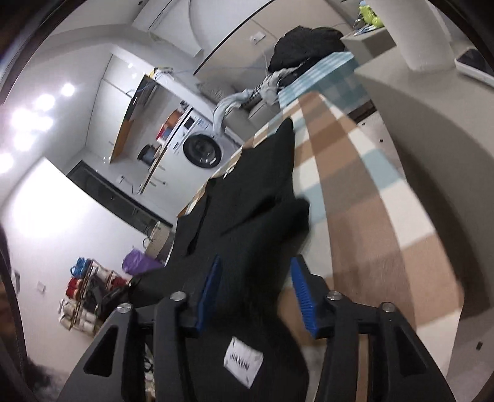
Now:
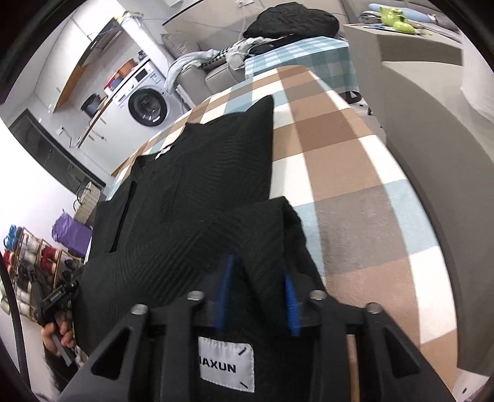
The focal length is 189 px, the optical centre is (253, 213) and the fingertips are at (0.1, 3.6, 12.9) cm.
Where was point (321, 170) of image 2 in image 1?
[327, 169]
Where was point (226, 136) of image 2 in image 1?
[265, 153]
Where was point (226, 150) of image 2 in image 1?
[265, 163]
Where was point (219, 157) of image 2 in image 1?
[262, 169]
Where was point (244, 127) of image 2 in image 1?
[273, 143]
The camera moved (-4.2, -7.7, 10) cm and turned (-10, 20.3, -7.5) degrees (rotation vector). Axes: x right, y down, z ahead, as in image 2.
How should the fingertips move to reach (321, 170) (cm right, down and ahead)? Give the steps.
Match in image 1: (327, 169)
Lens distortion: too large to triangulate
Depth by eye: about 17.8 cm
Right of the camera: about 6.8 cm
Down from the camera: about -4.3 cm
Offset = (right, down, depth) - fingertips = (6.8, -4.3, 17.8) - (0.1, 3.6, 12.9) = (6.7, -7.9, 4.9) cm
Between the fingers? no
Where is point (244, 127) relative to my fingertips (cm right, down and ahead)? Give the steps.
Match in image 1: (273, 143)
Lens distortion: too large to triangulate
Depth by eye: about 24.4 cm
Right of the camera: about -1.3 cm
Down from the camera: about -12.0 cm
Offset = (right, down, depth) - fingertips = (-1.3, -12.0, 24.4) - (0.1, 3.6, 12.9) = (-1.4, -15.6, 11.5) cm
Between the fingers? no
